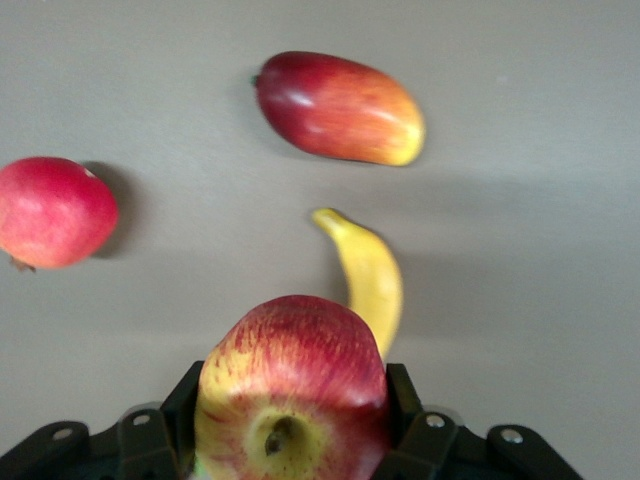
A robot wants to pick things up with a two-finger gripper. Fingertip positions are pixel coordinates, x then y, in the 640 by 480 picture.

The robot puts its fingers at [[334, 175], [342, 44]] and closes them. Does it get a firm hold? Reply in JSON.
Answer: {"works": true}

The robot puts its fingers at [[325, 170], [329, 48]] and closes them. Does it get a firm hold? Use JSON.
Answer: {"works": true}

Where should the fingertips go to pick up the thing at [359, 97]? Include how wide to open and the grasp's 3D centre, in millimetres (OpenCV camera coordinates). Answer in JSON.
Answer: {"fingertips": [[327, 172], [350, 49]], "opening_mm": 86, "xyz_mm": [11, -94, 275]}

